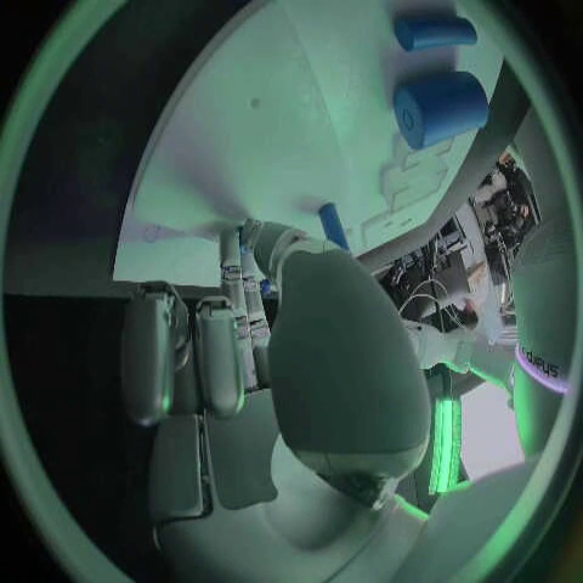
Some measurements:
Checking the spot at pixel (x=355, y=164) against the spot at pixel (x=315, y=213), the one with less depth is the spot at pixel (x=355, y=164).
The peg @ (x=330, y=225) appears at a camera distance of 13.0 centimetres.
Of the two, the spot at pixel (x=403, y=194) and the spot at pixel (x=392, y=156), the one nearest the camera is the spot at pixel (x=392, y=156).
Of the spot at pixel (x=164, y=201) and the spot at pixel (x=298, y=222), the camera is closer to the spot at pixel (x=164, y=201).
The spot at pixel (x=372, y=180) lies at roughly 13.2 centimetres from the camera.
